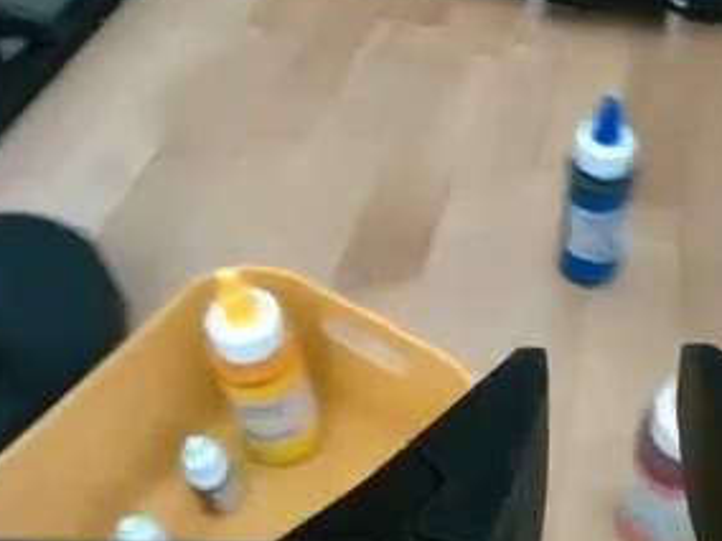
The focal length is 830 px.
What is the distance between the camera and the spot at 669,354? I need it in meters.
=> 0.411 meters
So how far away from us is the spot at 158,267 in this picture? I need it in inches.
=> 18.9 inches
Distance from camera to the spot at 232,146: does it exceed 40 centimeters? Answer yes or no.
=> yes
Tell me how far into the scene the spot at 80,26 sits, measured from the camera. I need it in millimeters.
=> 615 millimeters
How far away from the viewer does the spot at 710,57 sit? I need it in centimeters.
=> 56.5 centimeters
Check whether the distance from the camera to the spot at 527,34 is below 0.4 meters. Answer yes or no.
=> no
